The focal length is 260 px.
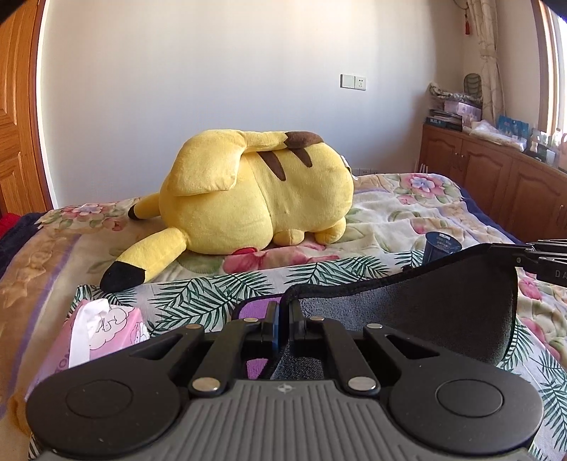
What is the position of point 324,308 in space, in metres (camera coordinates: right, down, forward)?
(0.023, 0.039, 0.159)

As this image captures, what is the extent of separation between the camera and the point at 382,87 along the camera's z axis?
1.32 m

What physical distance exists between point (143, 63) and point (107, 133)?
1.388 ft

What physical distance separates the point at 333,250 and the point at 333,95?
1184 millimetres

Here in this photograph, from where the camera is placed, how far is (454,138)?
4.145 ft

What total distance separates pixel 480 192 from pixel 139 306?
1.57m

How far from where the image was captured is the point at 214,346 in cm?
7.9

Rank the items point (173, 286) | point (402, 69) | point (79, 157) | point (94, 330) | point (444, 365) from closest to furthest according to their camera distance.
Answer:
point (444, 365), point (94, 330), point (173, 286), point (79, 157), point (402, 69)

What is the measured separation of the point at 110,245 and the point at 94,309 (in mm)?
329

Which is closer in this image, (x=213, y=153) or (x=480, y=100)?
(x=213, y=153)

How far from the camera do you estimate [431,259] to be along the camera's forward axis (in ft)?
1.22

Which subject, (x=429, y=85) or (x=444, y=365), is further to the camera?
(x=429, y=85)

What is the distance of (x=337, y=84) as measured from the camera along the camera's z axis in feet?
4.19

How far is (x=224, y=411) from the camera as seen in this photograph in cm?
5.0

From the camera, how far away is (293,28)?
1063 millimetres

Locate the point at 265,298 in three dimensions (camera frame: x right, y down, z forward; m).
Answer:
(-0.027, 0.069, 0.343)

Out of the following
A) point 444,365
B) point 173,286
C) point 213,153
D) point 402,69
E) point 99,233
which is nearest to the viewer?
point 444,365

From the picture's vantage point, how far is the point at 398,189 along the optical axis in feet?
2.58

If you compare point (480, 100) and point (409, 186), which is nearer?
point (409, 186)

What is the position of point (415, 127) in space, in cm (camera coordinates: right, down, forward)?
(86.7, -79.2, 149.5)

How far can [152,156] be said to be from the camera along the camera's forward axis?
124.3 centimetres

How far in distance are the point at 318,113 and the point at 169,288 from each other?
1325 mm

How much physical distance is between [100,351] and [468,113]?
1879mm
